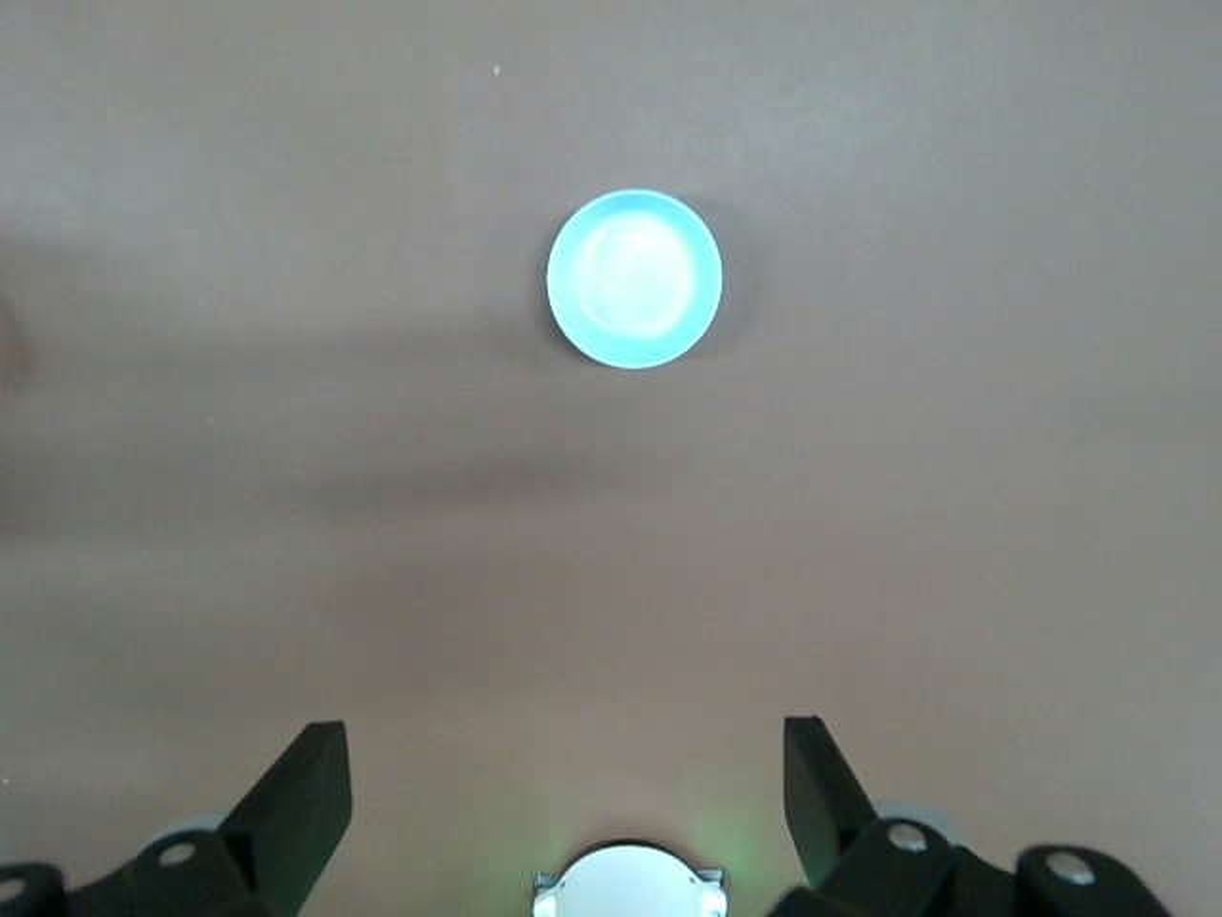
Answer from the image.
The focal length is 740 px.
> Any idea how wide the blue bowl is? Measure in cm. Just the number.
12.5
